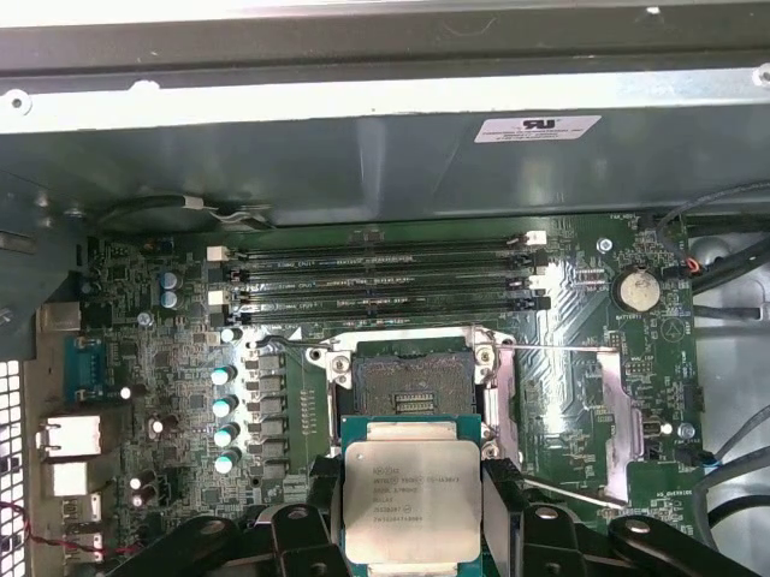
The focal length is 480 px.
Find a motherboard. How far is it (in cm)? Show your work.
Location: (236, 343)
Endpoints: (64, 385), (694, 372)
Apparent size = √((694 - 64)² + (385 - 372)²) = 630 px
True size ≈ 30.7 cm
Depth = focal length · true size / apparent size = 480 · 30.7 / 630 = 23.4 cm
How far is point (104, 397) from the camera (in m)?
0.230
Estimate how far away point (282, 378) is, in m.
0.233
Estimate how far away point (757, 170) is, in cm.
17.9
